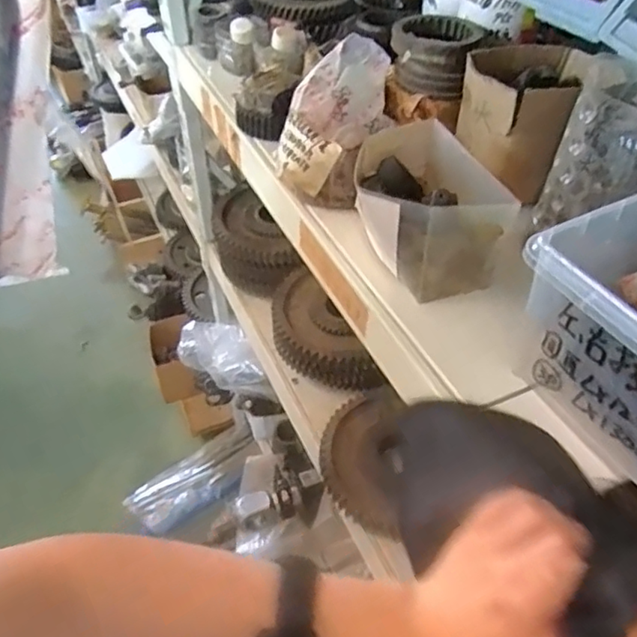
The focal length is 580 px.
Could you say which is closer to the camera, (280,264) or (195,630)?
(195,630)

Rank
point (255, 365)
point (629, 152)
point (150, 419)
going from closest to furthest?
point (629, 152) → point (255, 365) → point (150, 419)

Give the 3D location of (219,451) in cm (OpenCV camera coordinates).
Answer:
(-26.2, 35.3, 153.7)

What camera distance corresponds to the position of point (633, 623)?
27.7 cm

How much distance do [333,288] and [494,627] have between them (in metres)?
0.298

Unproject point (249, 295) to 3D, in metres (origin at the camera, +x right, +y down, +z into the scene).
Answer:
(-0.117, -0.039, 0.979)

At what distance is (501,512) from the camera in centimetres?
34.1

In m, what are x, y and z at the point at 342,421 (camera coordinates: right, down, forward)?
(0.033, 0.142, 0.795)

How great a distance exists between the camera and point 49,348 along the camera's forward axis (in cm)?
204.3

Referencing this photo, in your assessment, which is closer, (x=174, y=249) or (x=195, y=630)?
(x=195, y=630)

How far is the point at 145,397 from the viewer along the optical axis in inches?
77.79

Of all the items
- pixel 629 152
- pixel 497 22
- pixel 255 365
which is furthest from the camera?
pixel 255 365

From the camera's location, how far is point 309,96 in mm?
552

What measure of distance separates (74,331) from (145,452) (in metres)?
0.507

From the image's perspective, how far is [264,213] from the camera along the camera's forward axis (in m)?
0.990

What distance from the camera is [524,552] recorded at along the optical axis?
0.320m

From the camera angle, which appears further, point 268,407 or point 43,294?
point 43,294

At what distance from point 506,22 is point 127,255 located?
60.91 inches

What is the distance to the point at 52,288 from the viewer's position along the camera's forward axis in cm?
207.2

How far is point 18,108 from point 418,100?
0.434m

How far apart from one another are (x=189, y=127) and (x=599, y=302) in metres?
0.758

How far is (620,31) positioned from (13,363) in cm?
206.1

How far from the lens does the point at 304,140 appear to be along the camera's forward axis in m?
0.548
